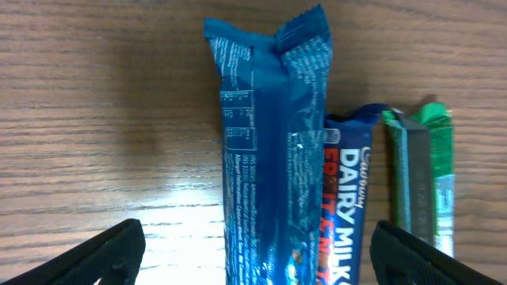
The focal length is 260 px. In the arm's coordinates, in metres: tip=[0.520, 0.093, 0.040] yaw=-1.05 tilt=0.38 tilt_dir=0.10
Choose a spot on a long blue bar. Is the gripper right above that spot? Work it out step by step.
Long blue bar: at (269, 158)
Going straight down, the gripper lands at: (250, 226)
Gap right in the picture ≈ 0.006 m
Gap up in the picture ≈ 0.027 m
Picture right, in the arm's axes = (cos(yaw), sin(yaw)) = (cos(-1.05), sin(-1.05)) = (0.498, -0.867)
Picture up, in the arm's axes = (-sin(yaw), cos(yaw)) = (0.867, 0.498)
Move = gap right * picture right + gap up * picture up = 0.006 * (0.498, -0.867) + 0.027 * (0.867, 0.498) = (0.026, 0.008) m
Target = tip + move = (0.520, 0.093) + (0.026, 0.008) = (0.546, 0.101) m
Length of the move = sqrt(0.026^2 + 0.008^2) = 0.027 m
Lined up (within 0.02 m)? 0.027 >= 0.02, so no
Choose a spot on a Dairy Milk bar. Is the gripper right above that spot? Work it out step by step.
Dairy Milk bar: at (344, 214)
Going straight down, the gripper lands at: (250, 226)
Gap right in the picture ≈ 0.052 m
Gap up in the picture ≈ -0.006 m (measured parallel to the ground, though from here the point appears above the landing spot)
Picture right, in the arm's axes = (cos(yaw), sin(yaw)) = (cos(-1.05), sin(-1.05)) = (0.498, -0.867)
Picture up, in the arm's axes = (-sin(yaw), cos(yaw)) = (0.867, 0.498)
Move = gap right * picture right + gap up * picture up = 0.052 * (0.498, -0.867) + (-0.006) * (0.867, 0.498) = (0.021, -0.048) m
Target = tip + move = (0.520, 0.093) + (0.021, -0.048) = (0.541, 0.045) m
Length of the move = sqrt(0.021^2 + (-0.048)^2) = 0.052 m
Lined up (within 0.02 m)? 0.052 >= 0.02, so no
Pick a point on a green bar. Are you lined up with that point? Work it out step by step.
Green bar: at (424, 182)
Going straight down, the gripper lands at: (250, 226)
Gap right in the picture ≈ 0.097 m
Gap up in the picture ≈ 0.009 m
Picture right, in the arm's axes = (cos(yaw), sin(yaw)) = (cos(-1.05), sin(-1.05)) = (0.498, -0.867)
Picture up, in the arm's axes = (-sin(yaw), cos(yaw)) = (0.867, 0.498)
Move = gap right * picture right + gap up * picture up = 0.097 * (0.498, -0.867) + 0.009 * (0.867, 0.498) = (0.056, -0.080) m
Target = tip + move = (0.520, 0.093) + (0.056, -0.080) = (0.576, 0.013) m
Length of the move = sqrt(0.056^2 + (-0.080)^2) = 0.098 m
Lined up (within 0.02 m)? 0.098 >= 0.02, so no
